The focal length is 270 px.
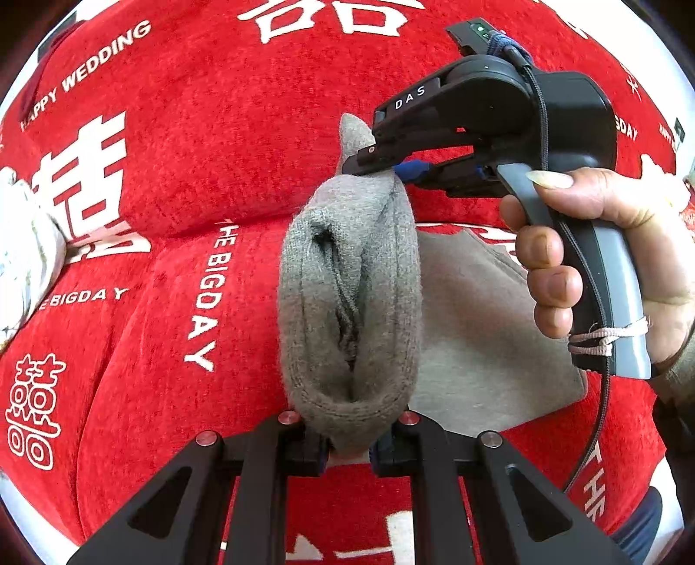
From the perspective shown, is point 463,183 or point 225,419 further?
point 225,419

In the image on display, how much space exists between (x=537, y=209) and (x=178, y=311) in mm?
334

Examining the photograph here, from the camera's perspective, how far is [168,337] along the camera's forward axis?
9.30 inches

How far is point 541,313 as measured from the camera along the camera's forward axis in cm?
9.7

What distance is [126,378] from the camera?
0.199m

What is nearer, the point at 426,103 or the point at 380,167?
the point at 426,103

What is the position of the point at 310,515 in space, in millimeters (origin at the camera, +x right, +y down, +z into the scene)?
(-27, 149, 137)

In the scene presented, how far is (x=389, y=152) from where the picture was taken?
0.149 m

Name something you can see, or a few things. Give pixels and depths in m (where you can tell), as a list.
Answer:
- knitted grey sock (352,283)
- flat grey garment (478,330): 0.245 m
- red sofa cover (226,144): 0.273 m

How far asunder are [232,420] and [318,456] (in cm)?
15.2

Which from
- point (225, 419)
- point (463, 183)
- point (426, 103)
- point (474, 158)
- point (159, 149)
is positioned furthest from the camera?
point (159, 149)

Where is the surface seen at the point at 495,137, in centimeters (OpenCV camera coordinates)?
(7.3, -8.0, 10.3)

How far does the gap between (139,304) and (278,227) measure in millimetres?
239

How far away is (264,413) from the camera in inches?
7.43

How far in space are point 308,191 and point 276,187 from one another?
43mm

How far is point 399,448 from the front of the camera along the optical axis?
0.070 m

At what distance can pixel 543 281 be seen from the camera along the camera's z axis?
0.094m

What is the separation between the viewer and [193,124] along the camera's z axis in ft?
0.859
